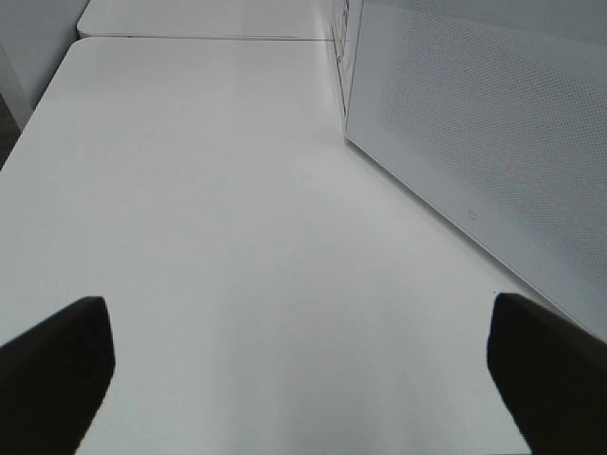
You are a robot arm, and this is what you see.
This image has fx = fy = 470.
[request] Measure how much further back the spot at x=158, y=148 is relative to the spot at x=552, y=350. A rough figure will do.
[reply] 42 centimetres, approximately.
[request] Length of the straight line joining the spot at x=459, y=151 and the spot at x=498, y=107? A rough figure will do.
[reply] About 6 centimetres.
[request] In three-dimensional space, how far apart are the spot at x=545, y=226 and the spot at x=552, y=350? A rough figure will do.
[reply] Somewhere around 29 centimetres.
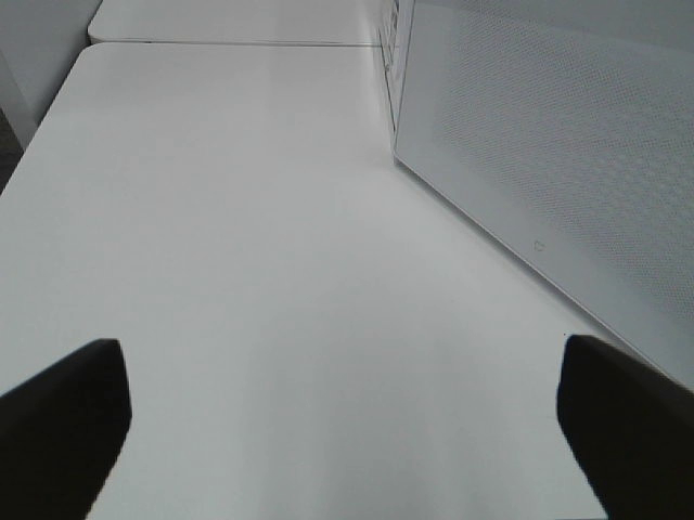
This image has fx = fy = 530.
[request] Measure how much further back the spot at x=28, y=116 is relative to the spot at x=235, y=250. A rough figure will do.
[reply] 12 centimetres, approximately.
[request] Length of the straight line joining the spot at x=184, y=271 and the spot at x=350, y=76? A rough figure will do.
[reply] About 32 centimetres.
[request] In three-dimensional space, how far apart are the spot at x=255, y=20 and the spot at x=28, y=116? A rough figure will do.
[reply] Somewhere around 31 centimetres.
